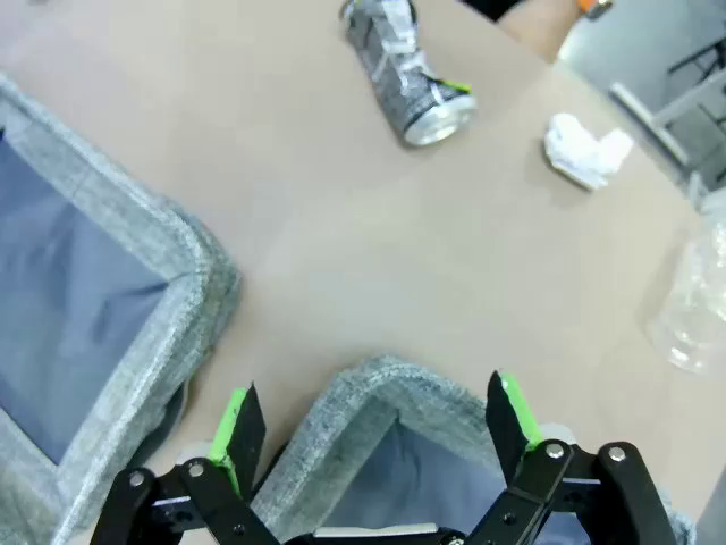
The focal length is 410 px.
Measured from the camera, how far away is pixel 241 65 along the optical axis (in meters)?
0.260

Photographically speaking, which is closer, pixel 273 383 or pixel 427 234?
pixel 273 383

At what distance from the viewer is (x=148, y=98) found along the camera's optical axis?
24.9 cm

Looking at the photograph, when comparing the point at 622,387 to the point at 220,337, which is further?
the point at 622,387

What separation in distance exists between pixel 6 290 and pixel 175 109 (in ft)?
0.580

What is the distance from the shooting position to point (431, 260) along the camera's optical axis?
10.25 inches

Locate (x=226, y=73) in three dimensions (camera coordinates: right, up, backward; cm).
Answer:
(-9.5, 15.0, -25.8)

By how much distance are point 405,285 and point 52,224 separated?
24.2cm

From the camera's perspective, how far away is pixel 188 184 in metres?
0.246

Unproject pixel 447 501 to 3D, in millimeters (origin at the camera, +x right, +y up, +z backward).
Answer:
(56, -138, -236)

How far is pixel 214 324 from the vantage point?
21.8cm

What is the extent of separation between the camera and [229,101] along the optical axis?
0.256m

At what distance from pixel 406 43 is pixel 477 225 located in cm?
12.8

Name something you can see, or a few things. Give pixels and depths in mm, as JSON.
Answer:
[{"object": "white tissue wad", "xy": [584, 149], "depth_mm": 260}, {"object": "crushed black-silver can", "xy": [407, 74], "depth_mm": 233}]

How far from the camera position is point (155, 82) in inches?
9.88

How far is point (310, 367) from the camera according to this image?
0.796ft

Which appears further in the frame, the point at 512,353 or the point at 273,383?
the point at 512,353
